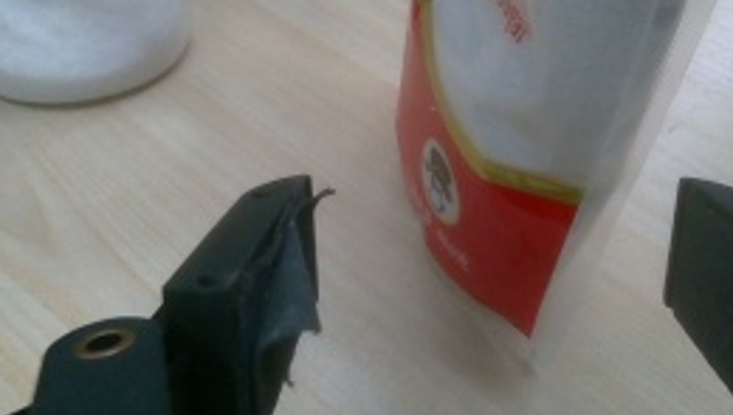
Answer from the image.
Q1. The pouch @ [545, 49]: less than 4.7 cm from camera? Reply YES or NO.
A1. NO

Q2. What's the distance to the spot at [393, 334] from the camera position (centimetres)?
A2. 17.0

Q3. Looking from the camera, how much further away is the spot at [142, 263] than the spot at [444, 388] (centimetres)?
A3. 2.4

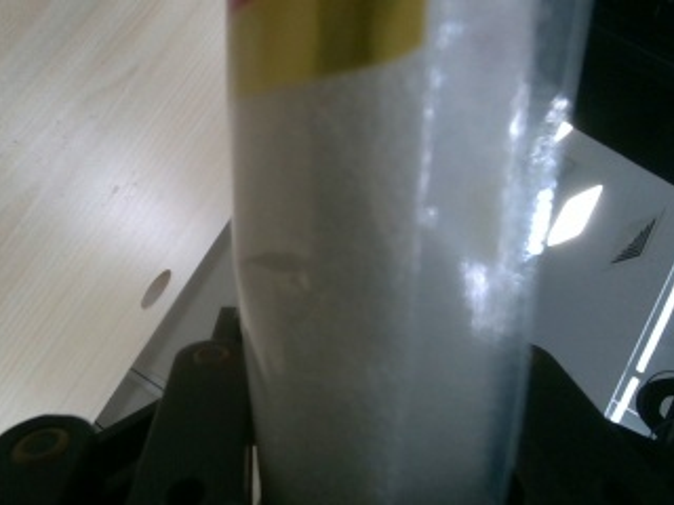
Q4. The spot at [167, 74]: less than 20 cm from camera? Reply YES or NO.
A4. NO

Q5. What's the distance to the bag @ [375, 261] from the camera position (centimetres)?
A5. 5.8

Q6. Looking from the camera, how much further away is the spot at [211, 160] than the spot at [13, 287] (centimetres)?
A6. 21.0

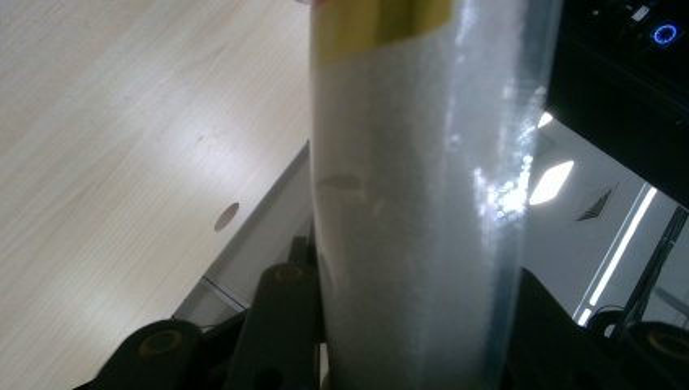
Q7. The bag @ [415, 202]: less than 8.3 cm from camera? Reply YES or NO.
A7. YES

Q8. What's the distance to the spot at [134, 288] from the camera position (centimetres)?
A8. 37.1

Q9. Looking from the camera, how much further away is the spot at [168, 301] than the spot at [52, 38] (centimetres)?
A9. 32.2

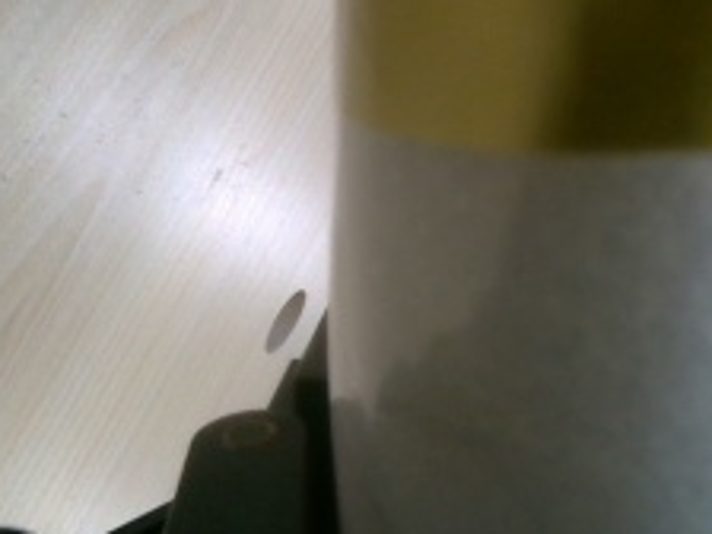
Q10. The spot at [17, 106]: less than 30 cm from camera? Reply YES or NO.
A10. YES

Q11. What's the distance to the spot at [287, 233] from the camera position (centimetres)?
A11. 43.6

Q12. Looking from the camera, how much further away is the spot at [61, 456] than the spot at [119, 100] (centimetres)?
A12. 7.3

